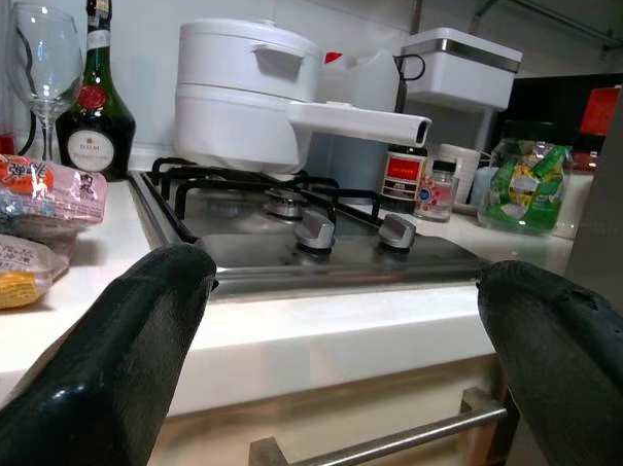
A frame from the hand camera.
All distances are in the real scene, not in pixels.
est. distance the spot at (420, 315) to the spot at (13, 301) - 0.224 m.
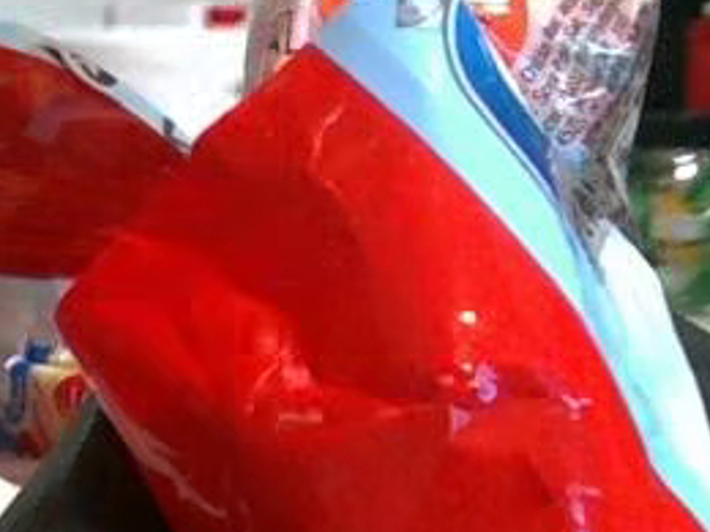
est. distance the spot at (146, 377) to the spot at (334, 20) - 0.024 m.
